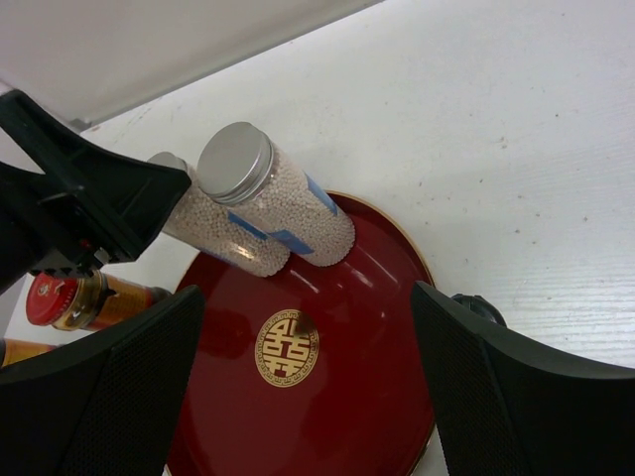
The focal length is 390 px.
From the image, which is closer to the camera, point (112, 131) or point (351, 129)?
point (351, 129)

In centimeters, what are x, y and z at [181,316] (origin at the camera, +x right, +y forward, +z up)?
(-4.5, 12.7, -2.5)

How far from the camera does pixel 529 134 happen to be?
12.82 inches

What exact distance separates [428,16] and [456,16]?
0.112 ft

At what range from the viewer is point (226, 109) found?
55.6 cm

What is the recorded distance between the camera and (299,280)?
1.257 feet

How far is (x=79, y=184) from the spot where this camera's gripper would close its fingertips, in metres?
0.14

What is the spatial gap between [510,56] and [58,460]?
0.43 metres

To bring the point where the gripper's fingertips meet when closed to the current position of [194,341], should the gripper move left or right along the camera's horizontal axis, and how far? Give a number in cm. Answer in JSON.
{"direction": "left", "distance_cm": 4.0}

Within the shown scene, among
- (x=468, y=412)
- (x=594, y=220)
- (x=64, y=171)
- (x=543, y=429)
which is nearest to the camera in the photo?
(x=543, y=429)

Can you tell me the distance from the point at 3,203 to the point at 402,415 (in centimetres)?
28.2

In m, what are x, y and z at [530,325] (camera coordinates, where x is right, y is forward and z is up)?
(0.150, 0.274, -0.060)

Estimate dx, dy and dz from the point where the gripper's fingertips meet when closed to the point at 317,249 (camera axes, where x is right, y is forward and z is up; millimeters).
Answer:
(4, 188, 12)

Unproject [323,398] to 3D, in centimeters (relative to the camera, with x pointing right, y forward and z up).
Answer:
(0.4, 32.7, -13.2)

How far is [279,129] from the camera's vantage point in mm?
484

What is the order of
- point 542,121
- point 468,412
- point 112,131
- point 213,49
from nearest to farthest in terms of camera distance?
point 468,412
point 542,121
point 213,49
point 112,131

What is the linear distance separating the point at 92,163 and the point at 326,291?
0.715 feet

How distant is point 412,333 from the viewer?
310 mm

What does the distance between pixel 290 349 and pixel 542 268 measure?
0.22 meters

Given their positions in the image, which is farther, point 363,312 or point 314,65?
point 314,65

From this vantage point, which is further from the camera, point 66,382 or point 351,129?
point 351,129

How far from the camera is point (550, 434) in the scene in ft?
0.20

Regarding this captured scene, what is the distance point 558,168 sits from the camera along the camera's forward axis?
304mm

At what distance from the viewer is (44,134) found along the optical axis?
0.19 m

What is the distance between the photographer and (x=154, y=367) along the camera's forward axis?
0.11 m

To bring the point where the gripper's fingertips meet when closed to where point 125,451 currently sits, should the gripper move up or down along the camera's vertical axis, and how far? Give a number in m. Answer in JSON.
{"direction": "down", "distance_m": 0.030}

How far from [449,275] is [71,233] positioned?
0.27 metres
